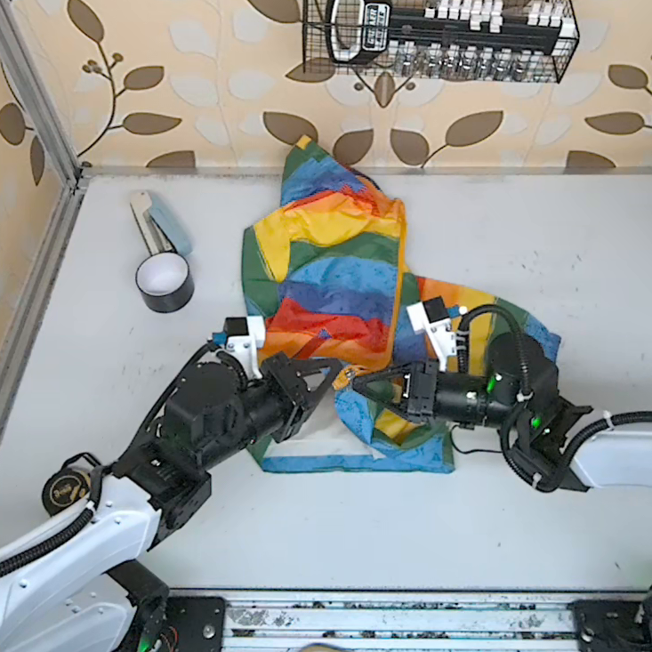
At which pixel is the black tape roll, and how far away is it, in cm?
(164, 280), 107.7 cm
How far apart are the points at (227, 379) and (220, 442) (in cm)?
8.1
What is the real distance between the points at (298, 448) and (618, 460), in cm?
44.3
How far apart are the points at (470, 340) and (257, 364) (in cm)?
26.0
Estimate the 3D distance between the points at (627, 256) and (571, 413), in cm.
50.6
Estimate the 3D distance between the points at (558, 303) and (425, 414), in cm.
43.6
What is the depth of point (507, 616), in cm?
77.3
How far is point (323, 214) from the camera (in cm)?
109.4
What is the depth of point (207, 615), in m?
0.763
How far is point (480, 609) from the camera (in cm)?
77.9
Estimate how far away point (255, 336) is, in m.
0.768
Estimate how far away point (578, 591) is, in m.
0.790
